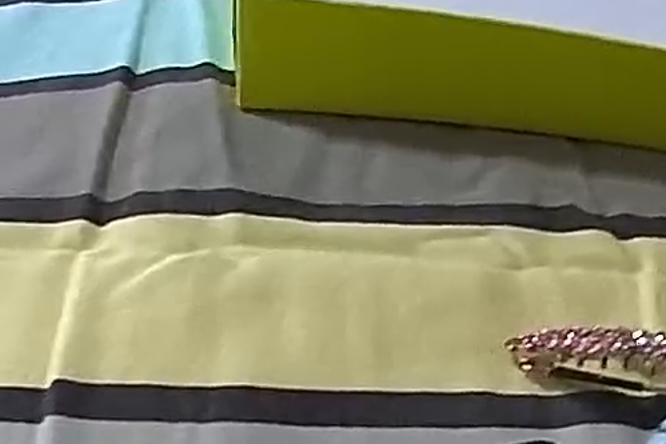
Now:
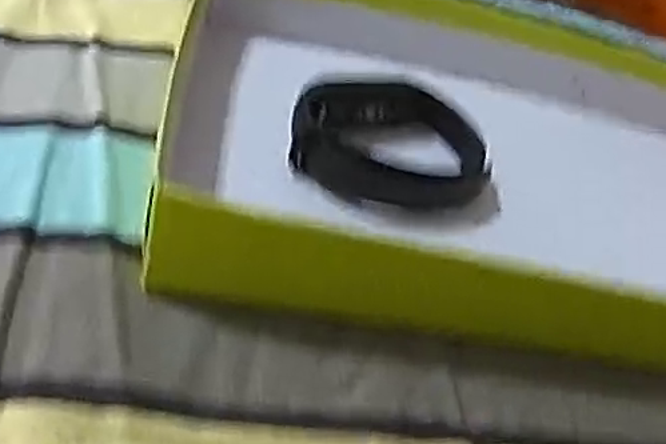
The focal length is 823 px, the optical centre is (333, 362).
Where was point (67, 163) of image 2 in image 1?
[163, 16]
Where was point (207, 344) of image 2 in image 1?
[320, 152]
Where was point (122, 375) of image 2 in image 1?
[232, 182]
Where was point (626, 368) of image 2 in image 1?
out of view
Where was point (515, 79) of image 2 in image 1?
out of view
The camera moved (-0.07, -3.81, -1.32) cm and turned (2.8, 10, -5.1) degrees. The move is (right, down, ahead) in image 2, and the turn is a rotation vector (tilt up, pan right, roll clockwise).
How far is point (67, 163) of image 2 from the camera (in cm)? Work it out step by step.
Same point in image 1: (163, 16)
Lens distortion: too large to triangulate
Depth ≈ 23.2 cm
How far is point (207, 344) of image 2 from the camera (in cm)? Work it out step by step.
Same point in image 1: (320, 152)
Lens distortion: small
Corrected for the turn = (320, 152) rotated by (-2.8, -10, 5.1) degrees = (193, 185)
Parallax in y = 185 - 344 = -159 px
Pixels from centre = 185 - 362 = -177 px
Depth = (focal length * move down - pixels from centre * move ahead) / parallax = (823 * (-3.81) - (-177) * (-1.32)) / (-159) = (-3135.63 - 233.64) / (-159) = -3369.27 / (-159) = 21.2 cm
